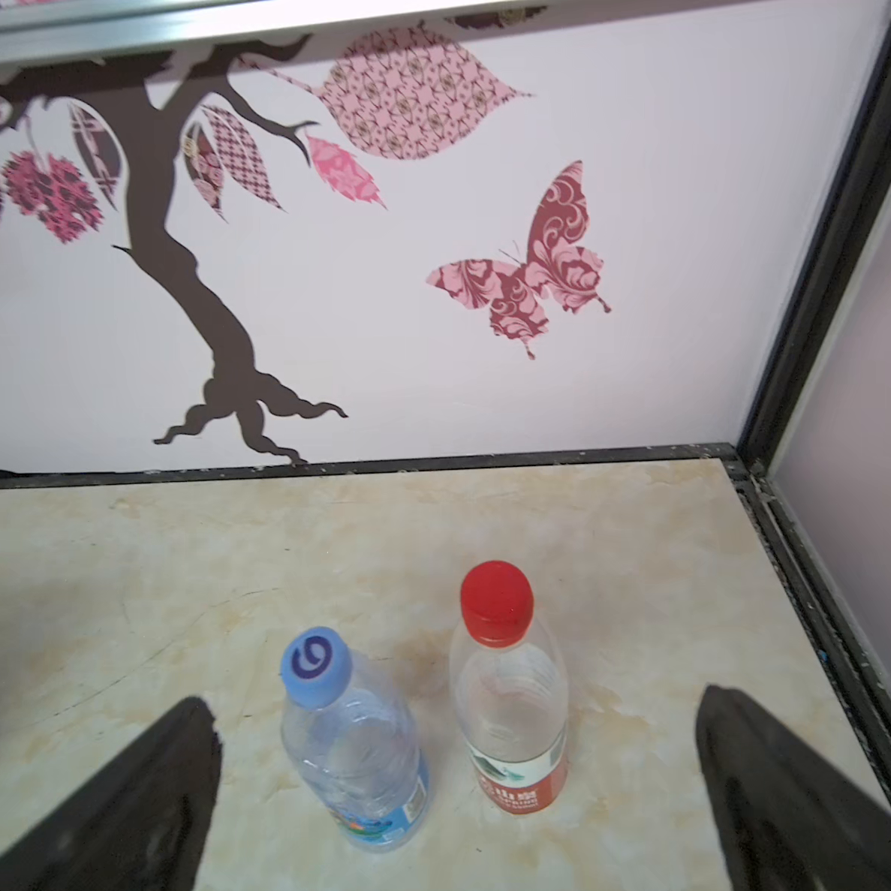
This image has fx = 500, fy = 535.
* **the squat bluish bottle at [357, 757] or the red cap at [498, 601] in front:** red cap
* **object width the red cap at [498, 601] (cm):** 3.1
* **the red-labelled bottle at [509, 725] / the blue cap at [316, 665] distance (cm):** 10.0
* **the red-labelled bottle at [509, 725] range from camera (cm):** 25.4
